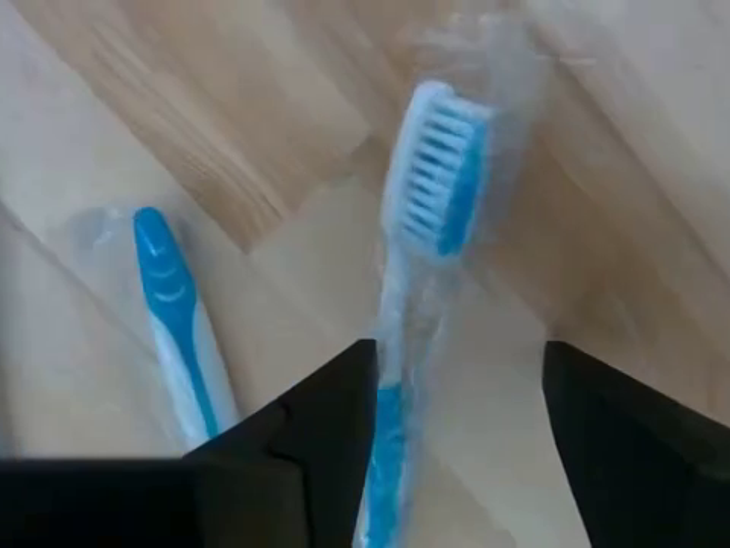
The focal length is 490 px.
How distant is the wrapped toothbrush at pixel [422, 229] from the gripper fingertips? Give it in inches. Around 1.2 inches, I'd say.
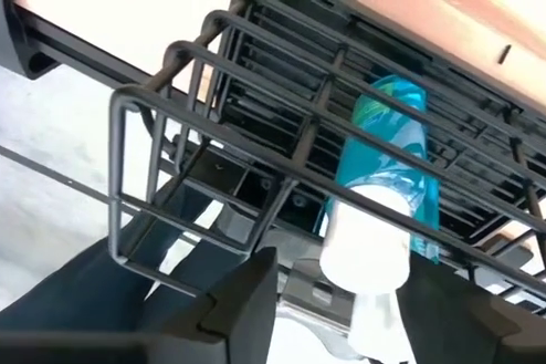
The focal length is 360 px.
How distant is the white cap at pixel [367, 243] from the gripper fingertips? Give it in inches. Around 1.0 inches, I'd say.
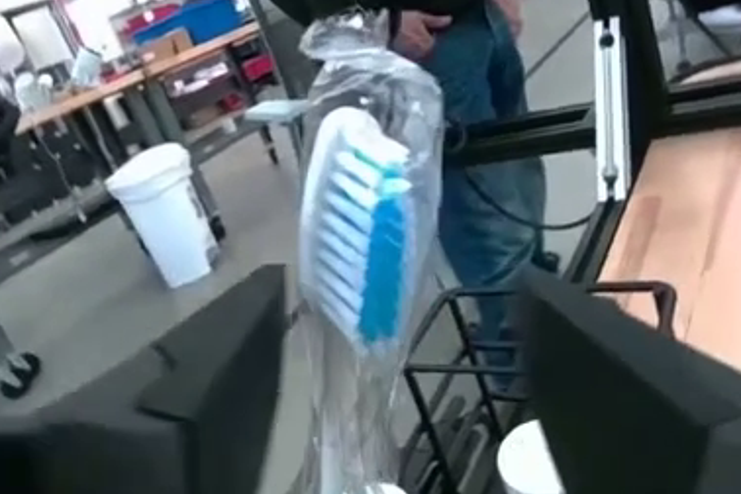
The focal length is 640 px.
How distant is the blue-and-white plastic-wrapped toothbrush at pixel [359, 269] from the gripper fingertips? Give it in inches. Around 1.2 inches, I'd say.
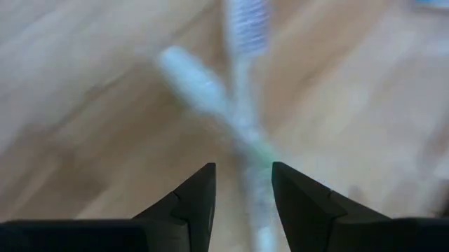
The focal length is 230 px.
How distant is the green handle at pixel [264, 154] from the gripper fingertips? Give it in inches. Around 1.1 inches, I'd say.
